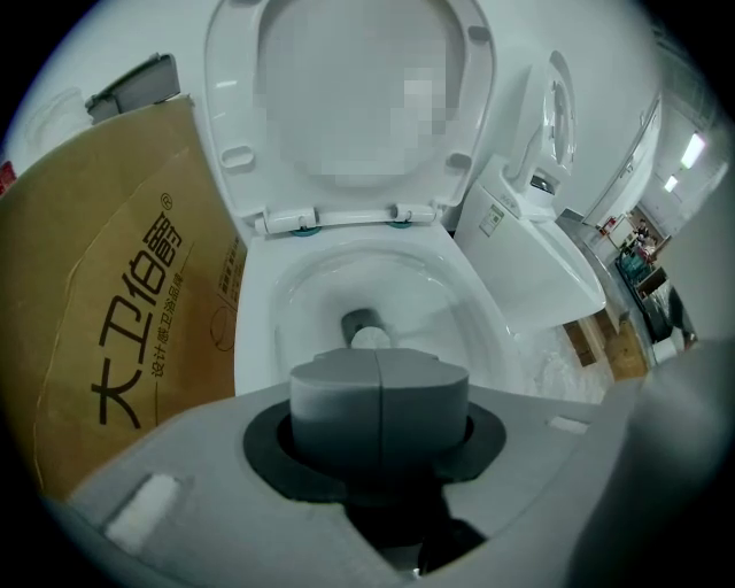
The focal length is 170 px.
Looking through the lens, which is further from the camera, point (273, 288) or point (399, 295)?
point (399, 295)

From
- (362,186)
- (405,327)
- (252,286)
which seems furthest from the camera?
(405,327)

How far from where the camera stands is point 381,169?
0.700ft

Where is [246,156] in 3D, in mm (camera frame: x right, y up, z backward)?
(-141, 153, -142)

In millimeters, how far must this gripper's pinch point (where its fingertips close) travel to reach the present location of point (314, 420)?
61

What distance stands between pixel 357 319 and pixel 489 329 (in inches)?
10.95

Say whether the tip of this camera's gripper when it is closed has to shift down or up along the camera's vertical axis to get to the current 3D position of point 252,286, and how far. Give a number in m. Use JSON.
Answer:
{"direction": "up", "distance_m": 0.060}

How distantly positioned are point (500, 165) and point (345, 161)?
0.58 metres

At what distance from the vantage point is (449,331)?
28.2 centimetres

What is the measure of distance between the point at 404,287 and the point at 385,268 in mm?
57

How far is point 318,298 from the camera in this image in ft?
1.01

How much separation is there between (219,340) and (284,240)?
0.32 meters

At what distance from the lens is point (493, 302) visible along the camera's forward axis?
0.23 meters

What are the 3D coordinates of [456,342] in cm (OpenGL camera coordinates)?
(14.3, -8.6, -26.5)

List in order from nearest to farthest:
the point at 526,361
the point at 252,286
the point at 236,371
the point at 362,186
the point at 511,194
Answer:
the point at 236,371
the point at 252,286
the point at 362,186
the point at 511,194
the point at 526,361

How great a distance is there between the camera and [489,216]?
490mm

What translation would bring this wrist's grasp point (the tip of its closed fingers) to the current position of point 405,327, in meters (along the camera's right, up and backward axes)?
(0.067, -0.024, -0.246)

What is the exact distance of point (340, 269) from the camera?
1.024 ft

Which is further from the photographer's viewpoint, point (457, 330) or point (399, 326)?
point (399, 326)

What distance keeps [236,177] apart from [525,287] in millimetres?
746

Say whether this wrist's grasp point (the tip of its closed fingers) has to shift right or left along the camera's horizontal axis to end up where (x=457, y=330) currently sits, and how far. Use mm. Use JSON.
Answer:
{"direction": "right", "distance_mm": 137}

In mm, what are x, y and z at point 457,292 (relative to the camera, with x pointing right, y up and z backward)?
(142, -1, -265)

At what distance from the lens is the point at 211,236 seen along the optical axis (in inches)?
13.87

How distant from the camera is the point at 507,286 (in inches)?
20.58

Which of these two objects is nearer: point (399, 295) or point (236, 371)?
point (236, 371)

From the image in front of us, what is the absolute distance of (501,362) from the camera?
0.616 ft

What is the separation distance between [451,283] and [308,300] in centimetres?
24.4
